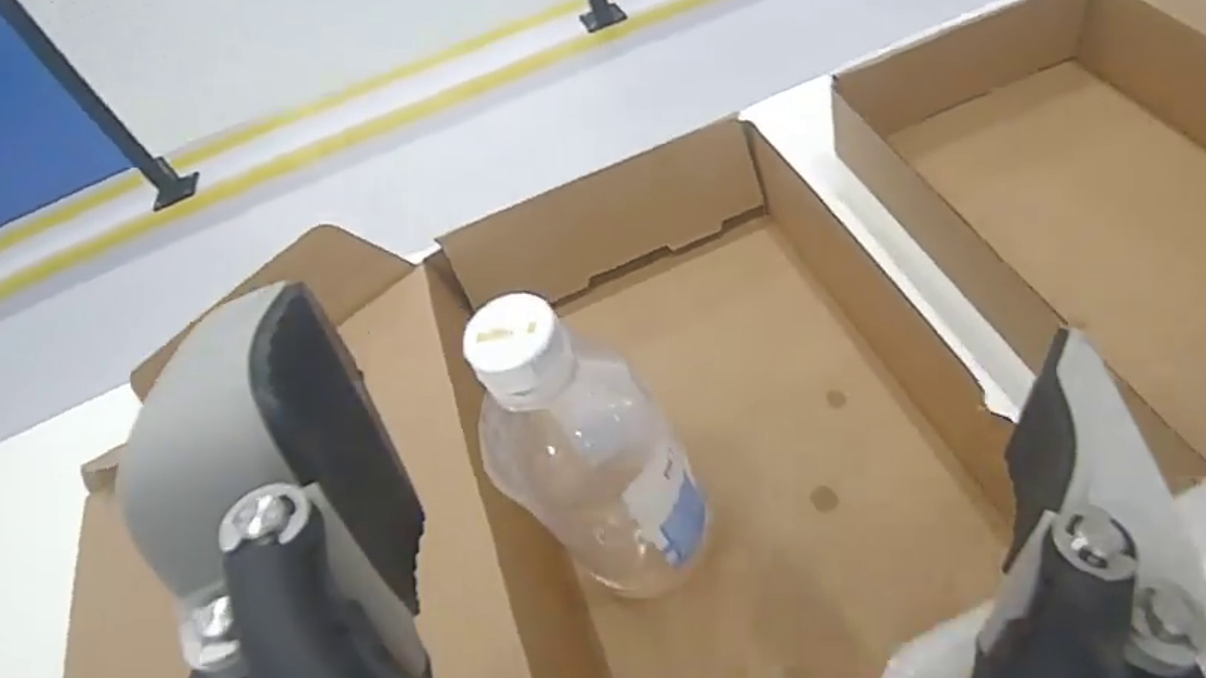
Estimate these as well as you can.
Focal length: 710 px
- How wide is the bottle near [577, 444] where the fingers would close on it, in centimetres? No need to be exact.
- 6 centimetres
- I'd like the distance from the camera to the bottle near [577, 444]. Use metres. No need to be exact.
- 0.23 metres
